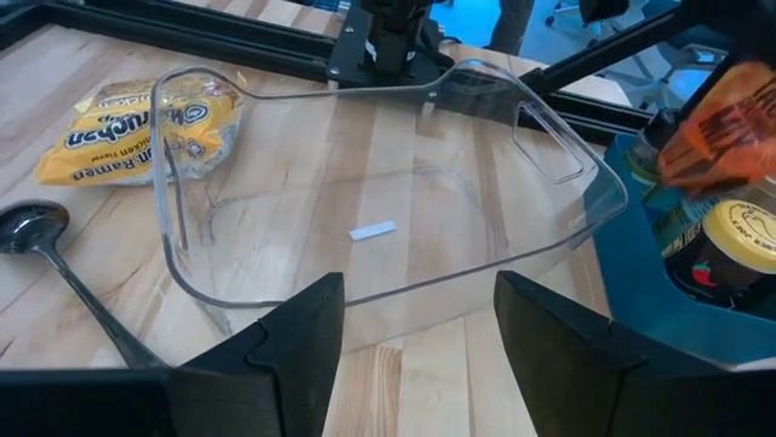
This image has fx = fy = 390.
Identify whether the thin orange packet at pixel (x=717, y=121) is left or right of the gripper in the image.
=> Right, no doubt.
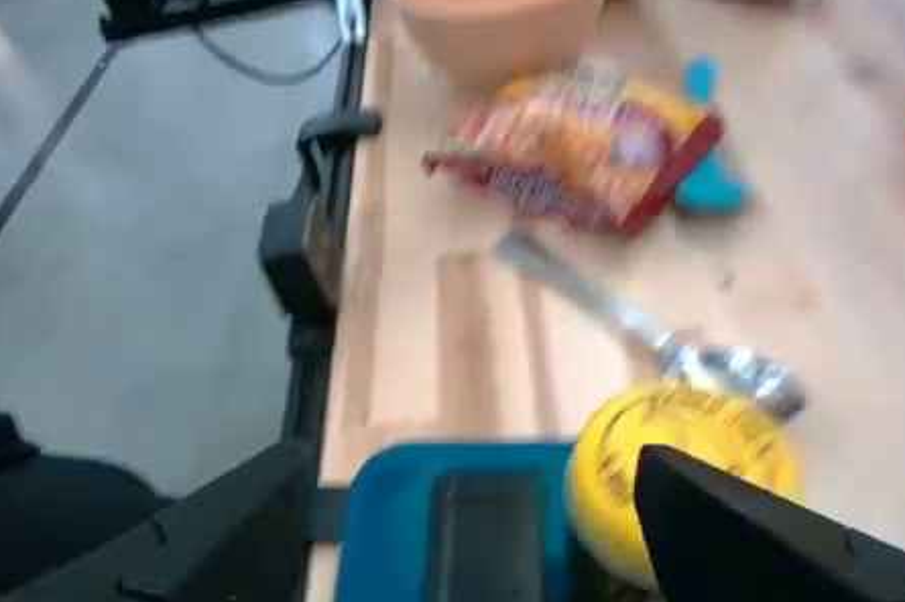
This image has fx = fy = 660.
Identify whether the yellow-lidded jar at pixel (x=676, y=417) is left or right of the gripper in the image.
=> Right, no doubt.
